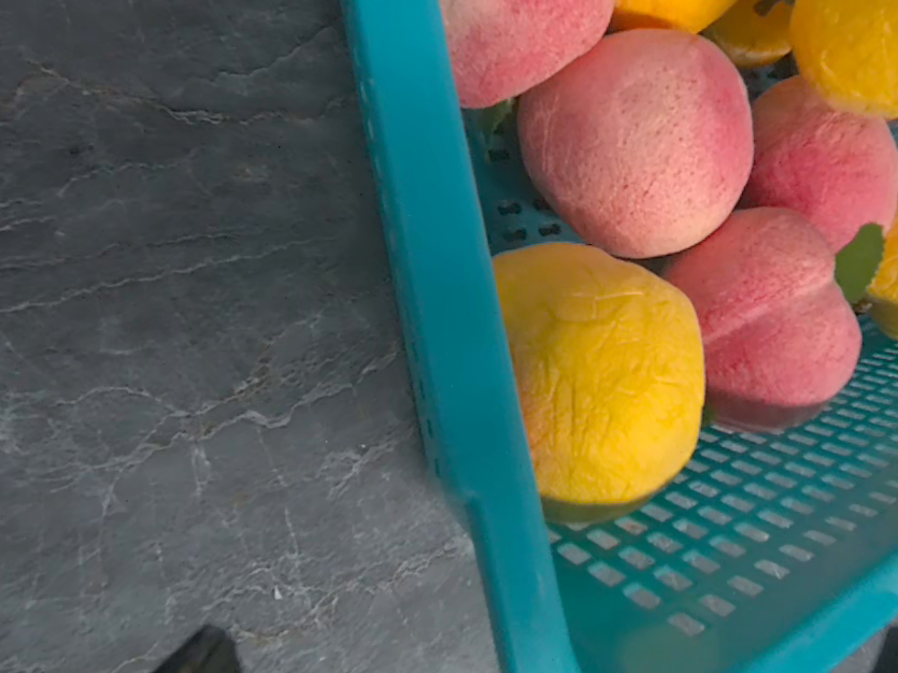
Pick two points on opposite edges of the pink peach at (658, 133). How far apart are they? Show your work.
Real size ≈ 7.0 cm
Opposite edges: (554, 208), (739, 77)
Size in pixels = √((739 - 554)² + (208 - 77)²) = 227 px
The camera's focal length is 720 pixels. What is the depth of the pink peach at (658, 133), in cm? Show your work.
Distance from the camera = focal length × real size / size in pixels = 720 × 7.0 / 227 = 22.2 cm
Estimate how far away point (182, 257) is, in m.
0.20
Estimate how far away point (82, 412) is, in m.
0.18
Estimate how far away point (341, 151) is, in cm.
22.8
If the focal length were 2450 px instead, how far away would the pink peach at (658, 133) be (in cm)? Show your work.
Distance from the camera = focal length × real size / size in pixels = 2450 × 7.0 / 227 = 75.6 cm
